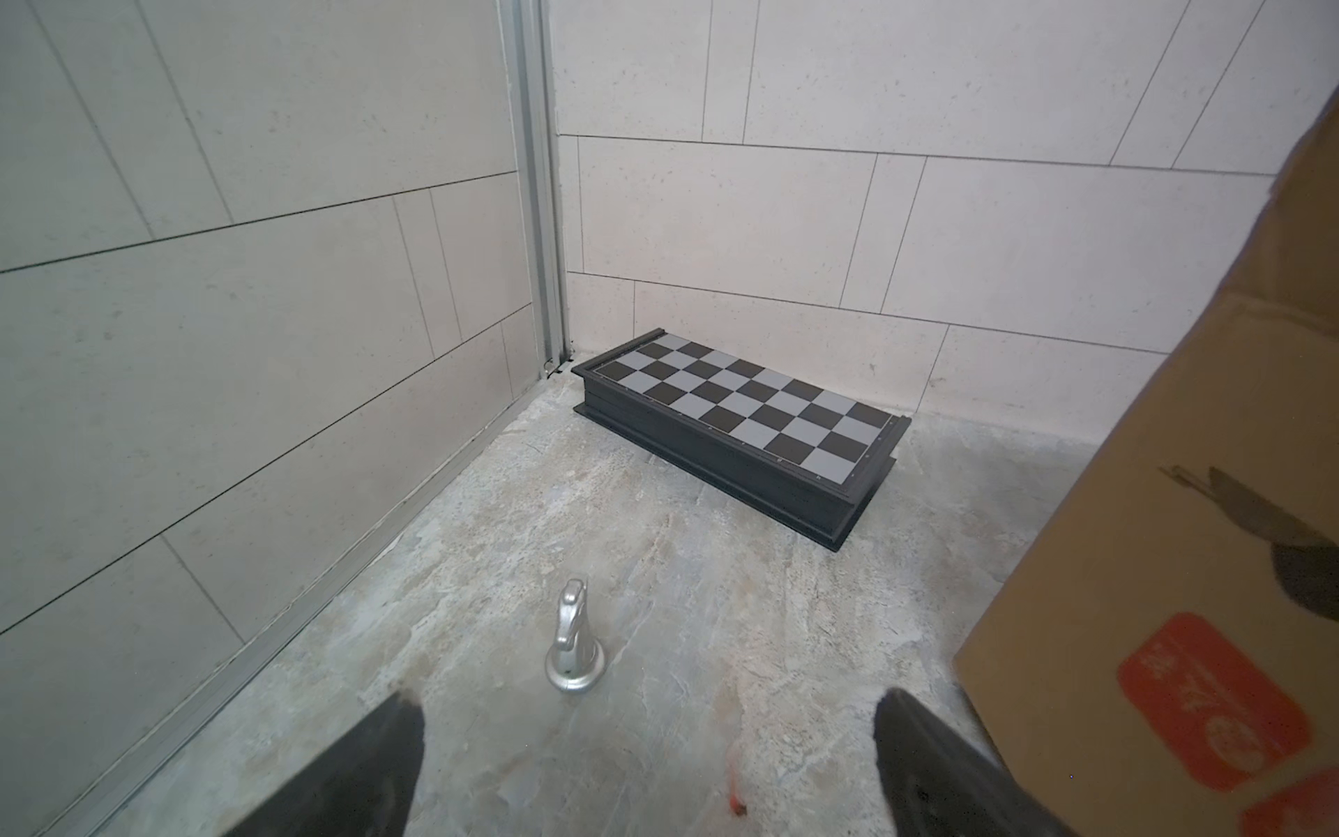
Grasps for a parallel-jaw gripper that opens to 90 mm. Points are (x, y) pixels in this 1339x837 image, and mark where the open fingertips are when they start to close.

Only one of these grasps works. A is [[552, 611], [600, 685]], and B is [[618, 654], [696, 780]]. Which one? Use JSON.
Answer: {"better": "A", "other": "misses"}

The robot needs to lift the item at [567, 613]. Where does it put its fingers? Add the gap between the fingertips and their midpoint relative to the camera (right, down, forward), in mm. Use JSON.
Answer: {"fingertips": [[547, 600], [606, 700]], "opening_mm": 60, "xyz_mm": [-35, 90, 224]}

